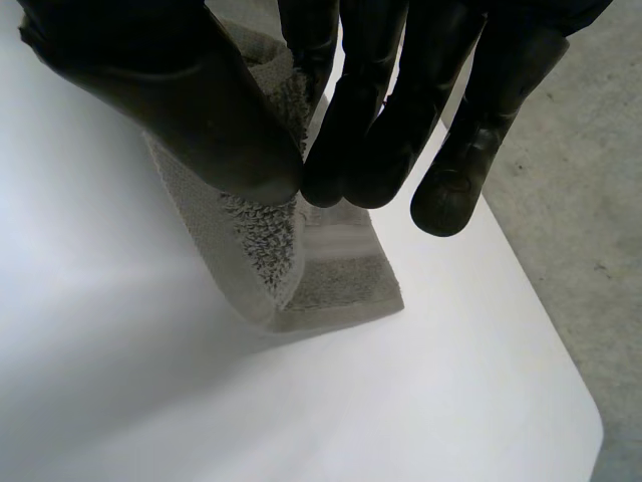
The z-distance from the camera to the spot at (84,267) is 0.251 metres.
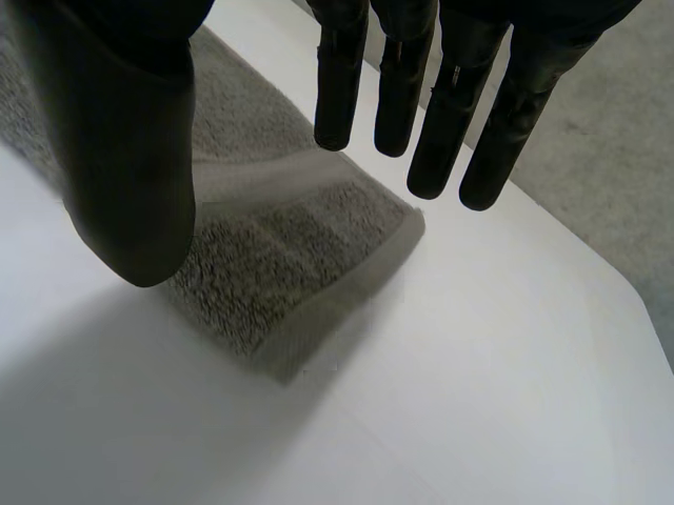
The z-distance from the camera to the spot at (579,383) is 0.304 metres.
